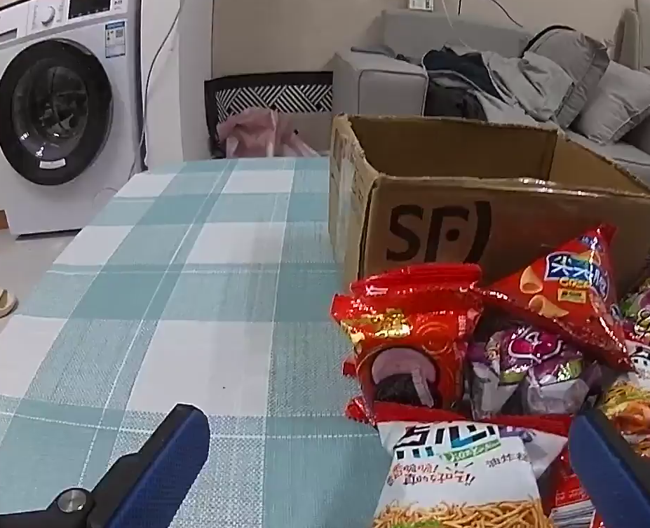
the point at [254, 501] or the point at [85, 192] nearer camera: the point at [254, 501]
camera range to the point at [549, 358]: 16.1 centimetres
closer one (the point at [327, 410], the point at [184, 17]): the point at [327, 410]
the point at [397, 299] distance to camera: 19.1 centimetres
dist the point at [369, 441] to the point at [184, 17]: 142.5 centimetres
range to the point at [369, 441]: 20.0 centimetres
